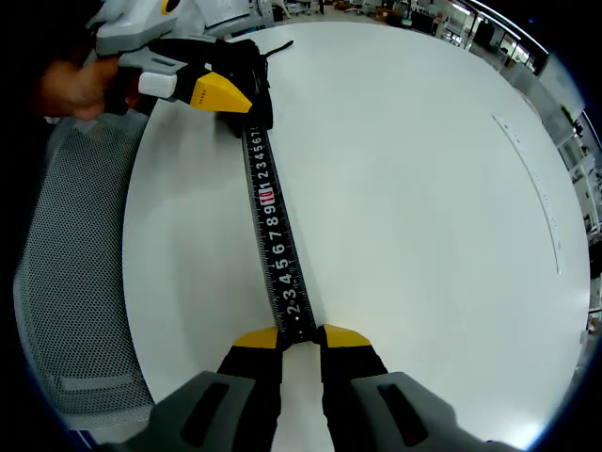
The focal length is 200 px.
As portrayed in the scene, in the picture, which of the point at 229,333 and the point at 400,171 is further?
the point at 400,171

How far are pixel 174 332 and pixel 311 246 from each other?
0.457ft

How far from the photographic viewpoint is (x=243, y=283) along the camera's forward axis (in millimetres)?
137

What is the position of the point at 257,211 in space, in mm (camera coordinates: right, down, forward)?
(-31, -15, 130)

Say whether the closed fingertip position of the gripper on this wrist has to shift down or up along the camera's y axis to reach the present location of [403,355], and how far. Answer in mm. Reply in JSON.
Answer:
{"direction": "down", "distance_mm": 30}

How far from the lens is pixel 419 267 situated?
0.132m

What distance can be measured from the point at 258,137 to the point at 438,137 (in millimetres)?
190

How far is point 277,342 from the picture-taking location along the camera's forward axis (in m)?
0.087

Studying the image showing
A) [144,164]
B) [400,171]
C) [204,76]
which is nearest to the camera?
[204,76]

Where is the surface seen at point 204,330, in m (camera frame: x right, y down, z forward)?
(-0.077, 0.076, 0.129)

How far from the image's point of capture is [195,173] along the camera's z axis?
16.7cm

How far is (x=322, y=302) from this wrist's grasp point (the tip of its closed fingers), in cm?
1.7

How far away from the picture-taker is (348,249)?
0.139 meters

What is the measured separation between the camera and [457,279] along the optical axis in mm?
126

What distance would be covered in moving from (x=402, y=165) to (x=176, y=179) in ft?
0.718

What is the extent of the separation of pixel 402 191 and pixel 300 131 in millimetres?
107

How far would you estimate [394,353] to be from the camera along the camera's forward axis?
0.116 meters

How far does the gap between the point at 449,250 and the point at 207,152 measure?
243 mm

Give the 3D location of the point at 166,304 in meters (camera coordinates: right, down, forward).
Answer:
(-0.120, 0.062, 0.135)

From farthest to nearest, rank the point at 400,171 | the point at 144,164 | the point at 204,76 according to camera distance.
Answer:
the point at 144,164
the point at 400,171
the point at 204,76

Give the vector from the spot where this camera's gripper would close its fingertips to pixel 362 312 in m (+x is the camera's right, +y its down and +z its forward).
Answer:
(0.037, -0.007, 0.001)

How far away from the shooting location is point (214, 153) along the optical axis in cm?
17.2

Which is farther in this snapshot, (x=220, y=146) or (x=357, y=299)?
(x=220, y=146)

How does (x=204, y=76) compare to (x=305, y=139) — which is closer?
(x=204, y=76)

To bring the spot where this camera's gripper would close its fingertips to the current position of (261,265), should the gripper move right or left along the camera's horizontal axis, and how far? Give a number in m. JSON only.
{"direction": "left", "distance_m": 0.035}

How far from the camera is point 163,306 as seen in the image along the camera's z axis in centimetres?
13.5

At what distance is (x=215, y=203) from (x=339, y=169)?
10.7 cm
